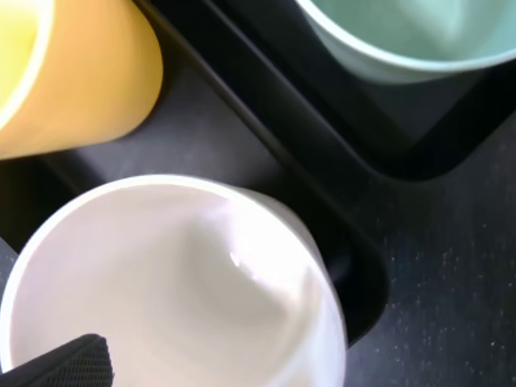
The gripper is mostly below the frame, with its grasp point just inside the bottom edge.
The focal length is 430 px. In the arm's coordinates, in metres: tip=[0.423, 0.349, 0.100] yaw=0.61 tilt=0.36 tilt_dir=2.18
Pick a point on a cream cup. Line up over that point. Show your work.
Cream cup: at (168, 306)
Going straight down, the gripper lands at: (318, 276)
Offset right in the image ≈ -0.053 m
Offset up in the image ≈ -0.004 m
Image right, in the arm's axes = (cos(yaw), sin(yaw)) = (cos(0.61), sin(0.61)) = (0.820, 0.573)
Image up, in the arm's axes = (-sin(yaw), cos(yaw)) = (-0.573, 0.820)
Move = offset right · image right + offset up · image up = -0.053 · (0.820, 0.573) + (-0.004) · (-0.573, 0.820) = (-0.041, -0.034) m
New position = tip + move = (0.423, 0.349) + (-0.041, -0.034) = (0.382, 0.315) m
Distance to move = √((-0.041)² + (-0.034)²) = 0.053 m
Lined up to begin with (within 0.02 m)? 0.053 ≥ 0.02, so no
